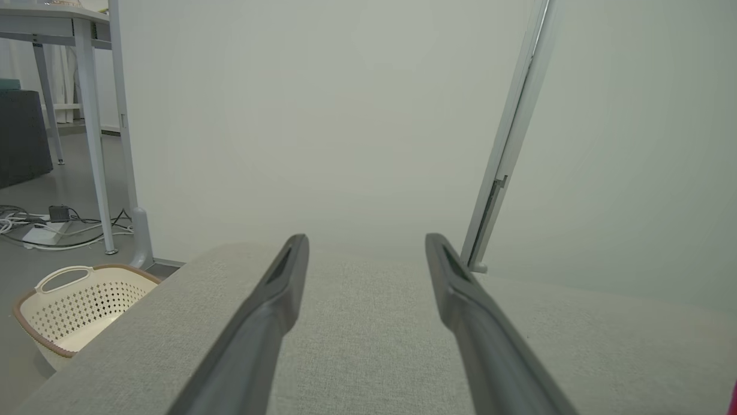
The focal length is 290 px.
I'm wondering how far the spot at <671, 310> is from the basket at pixel <73, 307>. Answer: Around 1325 millimetres.
